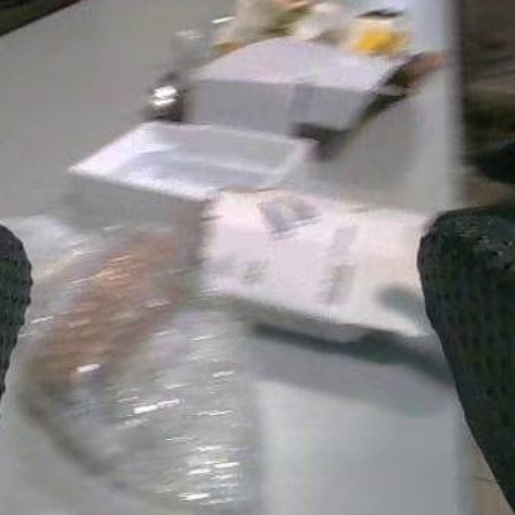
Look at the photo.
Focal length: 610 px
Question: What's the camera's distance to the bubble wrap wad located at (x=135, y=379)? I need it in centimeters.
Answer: 26.2

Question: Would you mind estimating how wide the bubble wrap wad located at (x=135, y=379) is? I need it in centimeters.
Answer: 10.7

